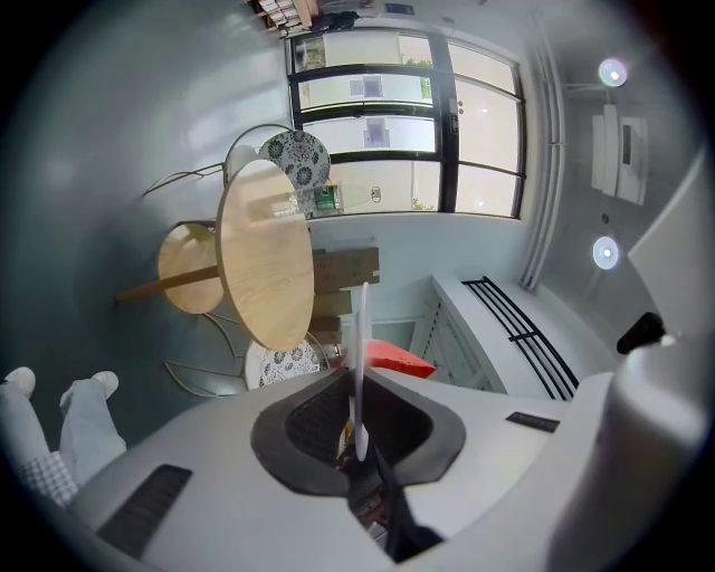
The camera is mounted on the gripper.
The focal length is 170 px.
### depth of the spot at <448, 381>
259.3 centimetres.

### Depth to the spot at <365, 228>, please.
261.1 centimetres.

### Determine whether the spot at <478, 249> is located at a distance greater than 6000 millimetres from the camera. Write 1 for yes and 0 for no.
0

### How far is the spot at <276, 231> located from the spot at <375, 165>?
273.4 centimetres.

